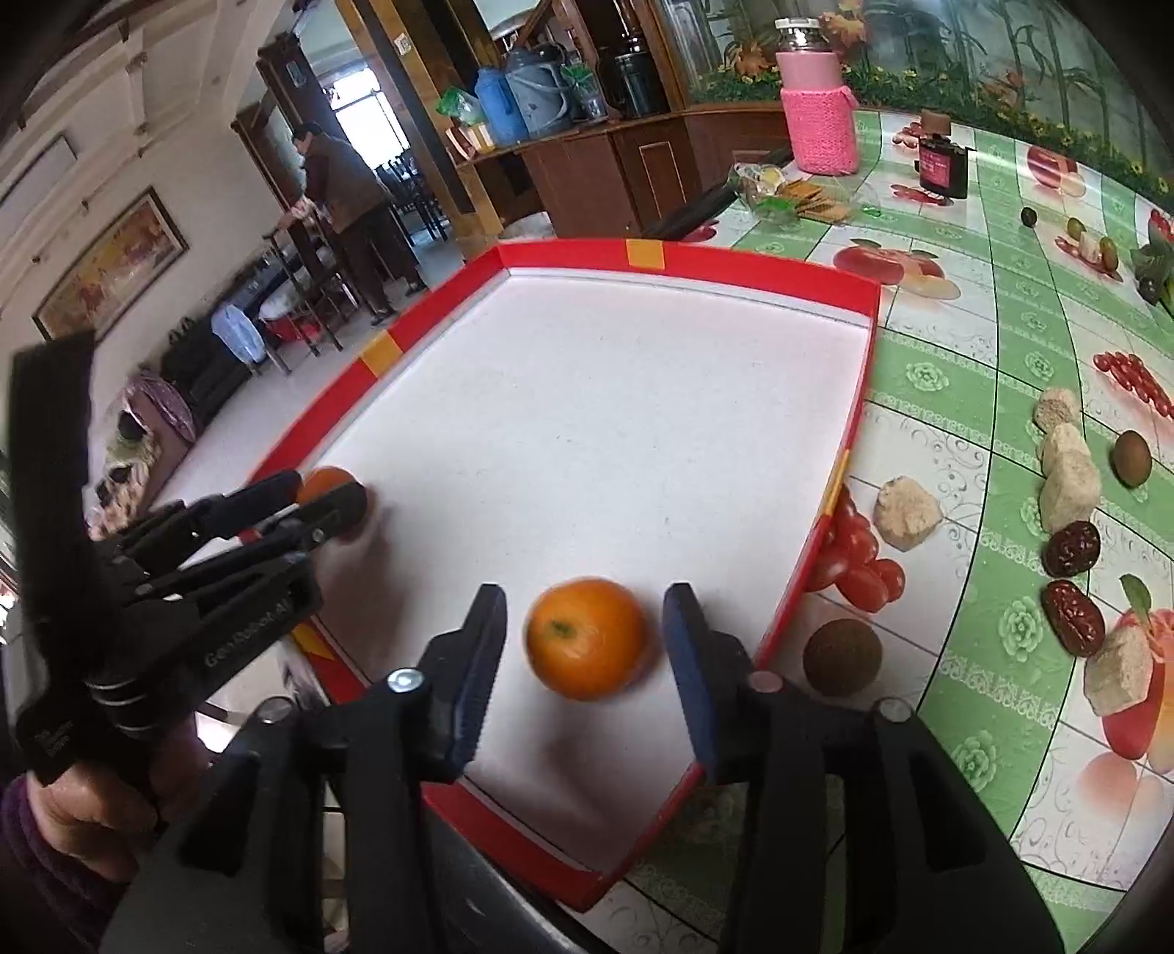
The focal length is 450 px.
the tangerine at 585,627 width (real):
3 centimetres
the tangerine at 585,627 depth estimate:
11 centimetres
